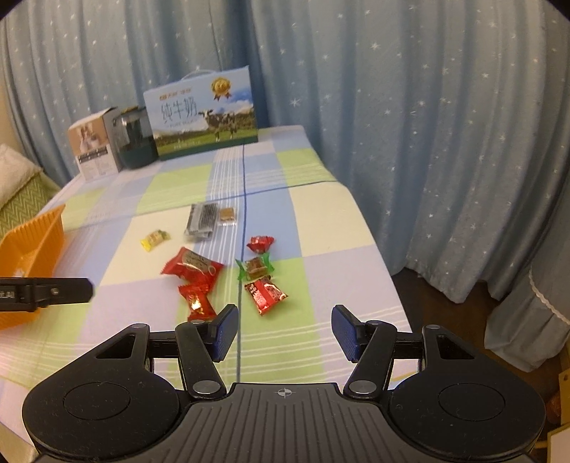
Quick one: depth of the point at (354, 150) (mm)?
around 834 mm
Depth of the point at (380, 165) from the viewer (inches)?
around 32.5 in
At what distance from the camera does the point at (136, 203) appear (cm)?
around 48.1 cm
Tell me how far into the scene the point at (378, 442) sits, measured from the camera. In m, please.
around 0.039 m
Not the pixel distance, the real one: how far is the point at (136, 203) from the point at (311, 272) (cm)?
around 39.1 cm
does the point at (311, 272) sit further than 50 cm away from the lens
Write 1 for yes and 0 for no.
0
